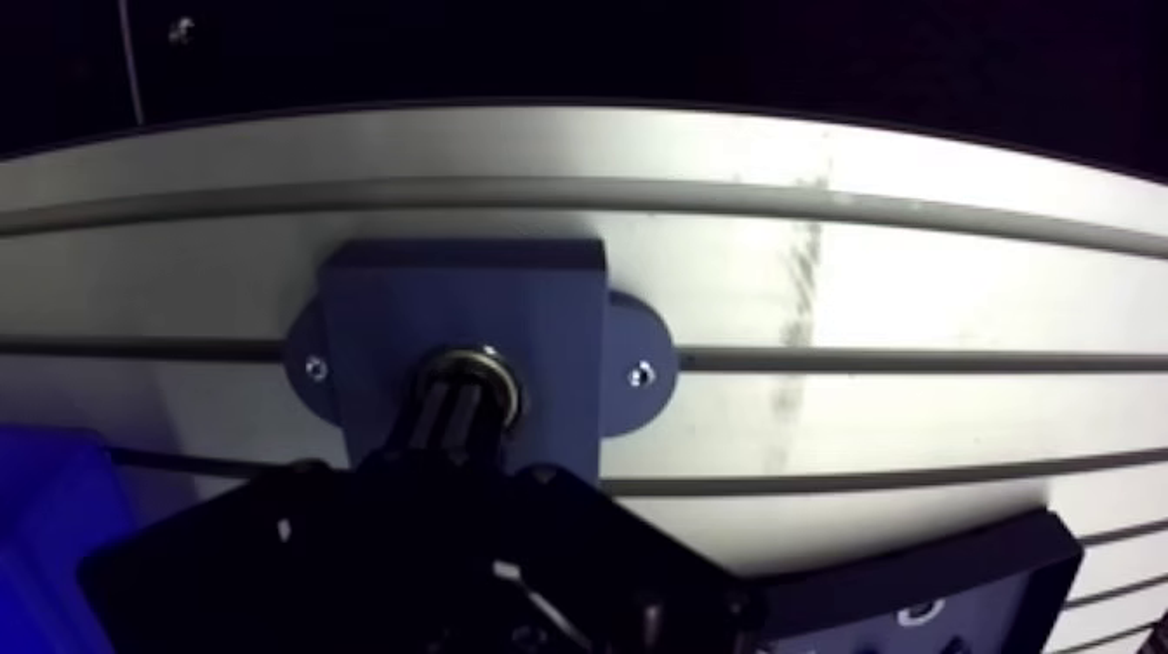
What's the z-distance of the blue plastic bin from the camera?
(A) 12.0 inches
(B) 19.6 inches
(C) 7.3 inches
(C)
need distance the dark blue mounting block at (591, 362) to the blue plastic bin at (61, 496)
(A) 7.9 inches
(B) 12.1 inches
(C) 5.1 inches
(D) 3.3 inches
(A)
